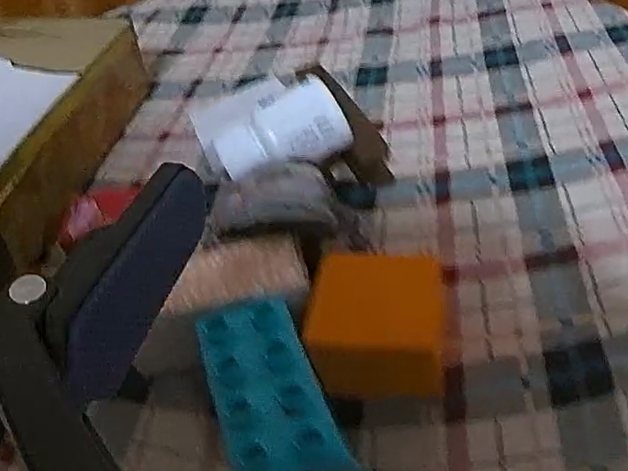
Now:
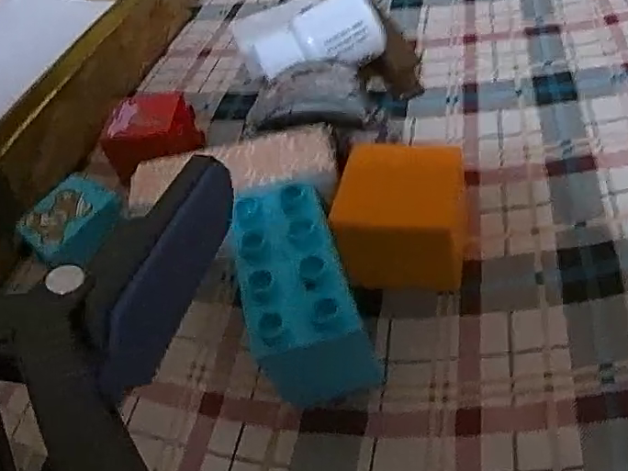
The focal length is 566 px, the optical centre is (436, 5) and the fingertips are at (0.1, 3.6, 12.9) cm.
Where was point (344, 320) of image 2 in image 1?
[328, 451]
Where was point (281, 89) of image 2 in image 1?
[245, 194]
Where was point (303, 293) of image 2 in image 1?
[283, 420]
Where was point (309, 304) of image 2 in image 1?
[291, 432]
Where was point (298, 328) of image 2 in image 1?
[282, 457]
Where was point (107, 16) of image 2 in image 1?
[63, 100]
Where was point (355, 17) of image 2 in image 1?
[318, 109]
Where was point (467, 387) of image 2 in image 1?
out of view
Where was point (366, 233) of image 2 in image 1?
[344, 350]
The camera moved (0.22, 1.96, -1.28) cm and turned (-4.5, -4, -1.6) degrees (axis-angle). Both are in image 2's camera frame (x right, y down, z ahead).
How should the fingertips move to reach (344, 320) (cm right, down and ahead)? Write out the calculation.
Match in image 1: (328, 451)
Lens distortion: too large to triangulate
Depth ≈ 13.2 cm
Right of the camera ≈ -2.4 cm
Down from the camera ≈ 8.4 cm
From the fingertips = (right, down, depth) − fingertips = (-2.4, 8.4, 13.2) − (0.1, 3.6, 12.9) = (-2.5, 4.8, 0.3) cm
Between the fingers? no
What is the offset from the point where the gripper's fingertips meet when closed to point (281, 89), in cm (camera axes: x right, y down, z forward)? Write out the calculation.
Match in image 1: (245, 194)
Lens distortion: too large to triangulate
Depth ≈ 21.4 cm
Right of the camera ≈ -6.1 cm
Down from the camera ≈ 3.3 cm
From the fingertips = (right, down, depth) − fingertips = (-6.1, 3.3, 21.4) − (0.1, 3.6, 12.9) = (-6.2, -0.3, 8.5) cm
Between the fingers? no
